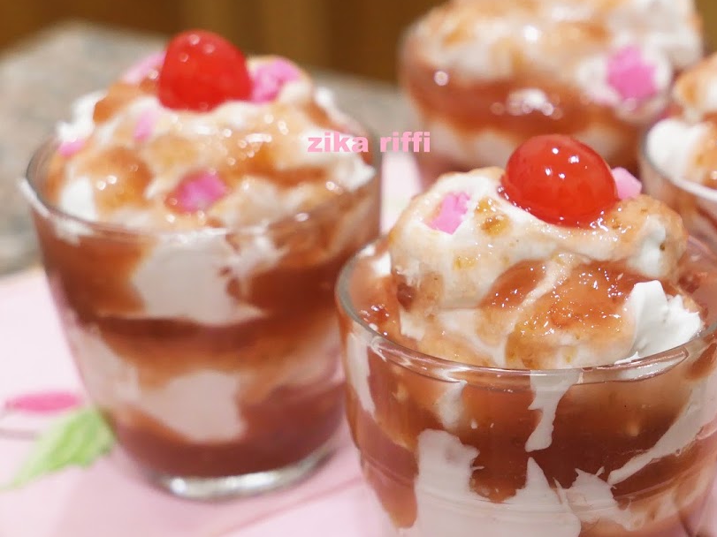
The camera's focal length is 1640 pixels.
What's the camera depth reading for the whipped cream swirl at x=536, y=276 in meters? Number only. 0.315
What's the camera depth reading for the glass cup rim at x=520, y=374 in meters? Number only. 0.301
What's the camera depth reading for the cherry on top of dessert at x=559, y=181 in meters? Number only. 0.317
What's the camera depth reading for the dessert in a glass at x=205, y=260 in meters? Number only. 0.350
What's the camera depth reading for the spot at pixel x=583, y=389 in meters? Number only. 0.302
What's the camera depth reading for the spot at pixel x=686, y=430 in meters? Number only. 0.318
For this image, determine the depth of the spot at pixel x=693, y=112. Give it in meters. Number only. 0.384
